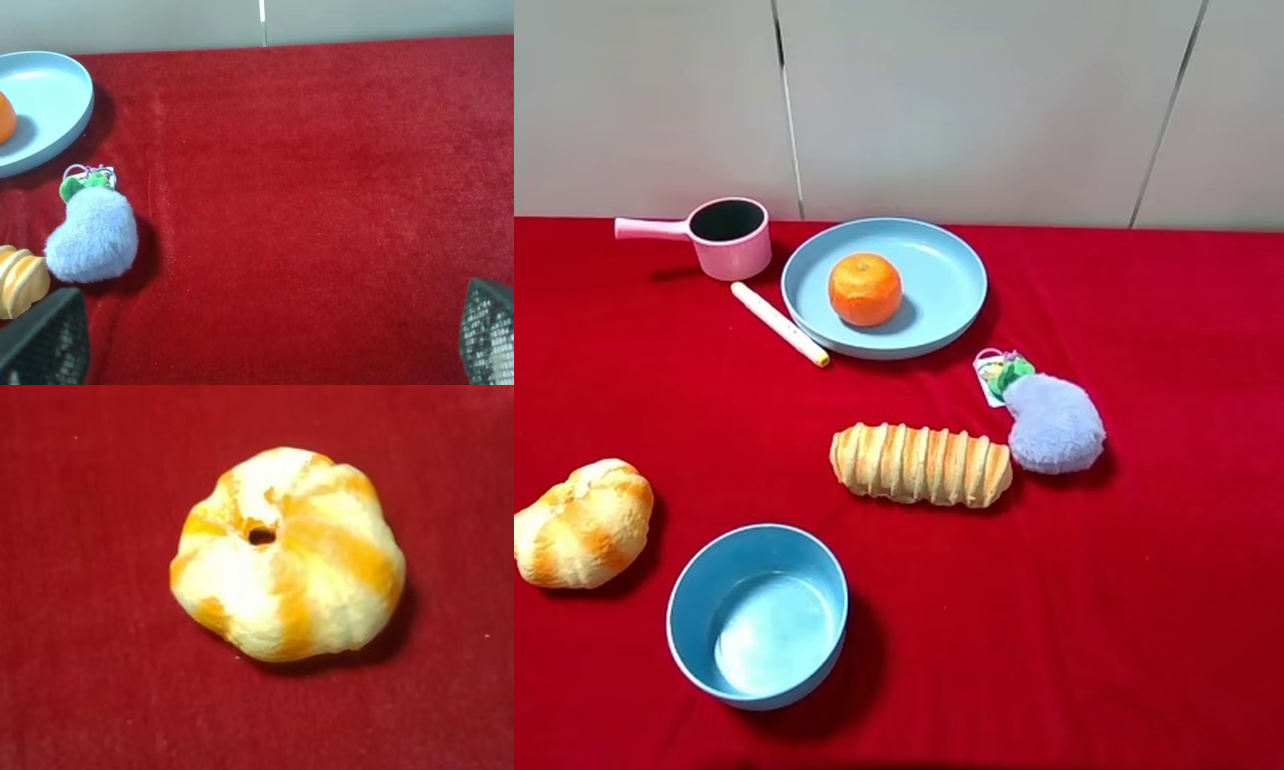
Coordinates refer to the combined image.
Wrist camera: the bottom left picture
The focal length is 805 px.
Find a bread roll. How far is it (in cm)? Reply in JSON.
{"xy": [288, 571], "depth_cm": 34.5}
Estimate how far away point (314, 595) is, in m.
0.343
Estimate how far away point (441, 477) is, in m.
0.425
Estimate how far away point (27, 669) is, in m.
0.366
